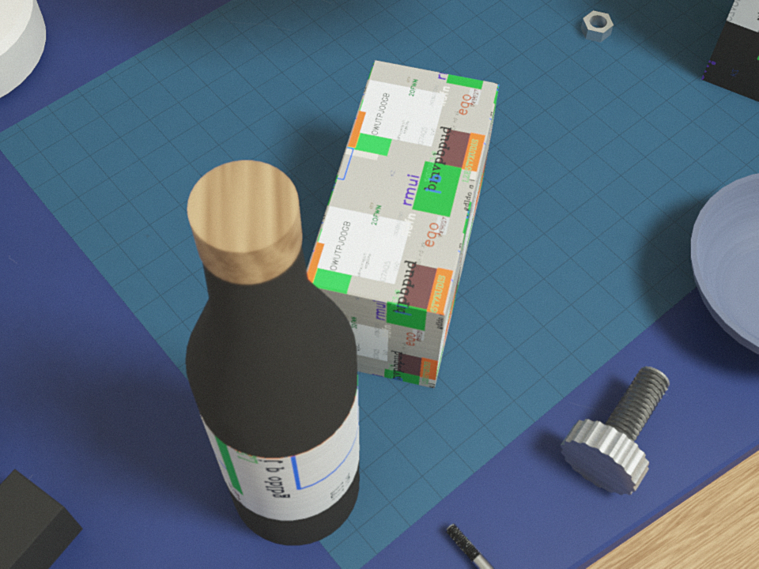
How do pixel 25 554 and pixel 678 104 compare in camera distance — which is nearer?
pixel 25 554

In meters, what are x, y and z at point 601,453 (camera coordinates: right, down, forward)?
(0.098, 0.074, 0.447)

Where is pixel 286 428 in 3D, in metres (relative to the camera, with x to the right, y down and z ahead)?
(-0.031, 0.048, 0.340)

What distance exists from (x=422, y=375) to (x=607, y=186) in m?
0.161

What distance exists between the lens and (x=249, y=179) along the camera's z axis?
279 millimetres

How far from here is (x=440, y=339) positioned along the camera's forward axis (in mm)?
452

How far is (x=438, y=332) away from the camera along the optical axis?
1.467ft

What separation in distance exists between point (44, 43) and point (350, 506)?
338 millimetres

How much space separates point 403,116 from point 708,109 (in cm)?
20.8

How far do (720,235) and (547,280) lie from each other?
0.303 ft

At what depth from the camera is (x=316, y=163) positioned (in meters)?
0.567

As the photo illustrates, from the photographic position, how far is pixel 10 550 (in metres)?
0.424

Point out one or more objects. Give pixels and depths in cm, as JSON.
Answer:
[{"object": "box", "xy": [405, 216], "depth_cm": 45.6}, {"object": "nut", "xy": [598, 21], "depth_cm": 61.7}]

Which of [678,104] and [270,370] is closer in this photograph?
[270,370]

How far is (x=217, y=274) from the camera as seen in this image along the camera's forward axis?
0.282 meters

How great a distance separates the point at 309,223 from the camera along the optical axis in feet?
1.795

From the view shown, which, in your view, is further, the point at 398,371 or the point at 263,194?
the point at 398,371

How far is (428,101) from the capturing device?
1.603 ft
